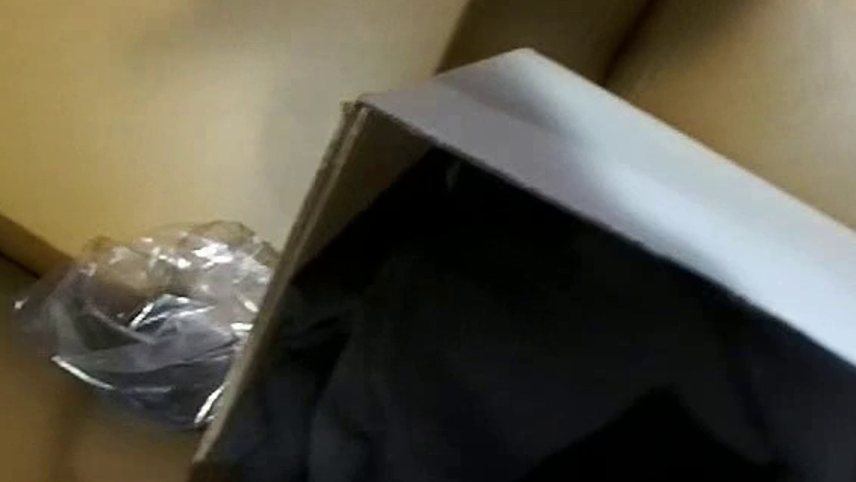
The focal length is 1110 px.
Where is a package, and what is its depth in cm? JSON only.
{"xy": [140, 316], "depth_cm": 74.4}
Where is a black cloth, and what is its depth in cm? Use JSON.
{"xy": [538, 434], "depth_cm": 41.4}
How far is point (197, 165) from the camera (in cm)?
75.0
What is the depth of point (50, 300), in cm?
76.7
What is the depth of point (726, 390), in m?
0.402
